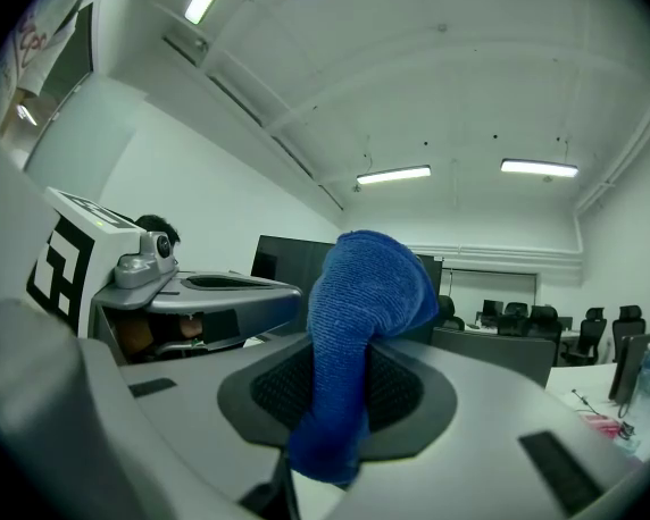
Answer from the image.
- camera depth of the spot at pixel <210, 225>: 2.11 metres.
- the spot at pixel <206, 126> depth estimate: 1.77 metres.
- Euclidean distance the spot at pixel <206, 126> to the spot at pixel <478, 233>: 4.72 metres.
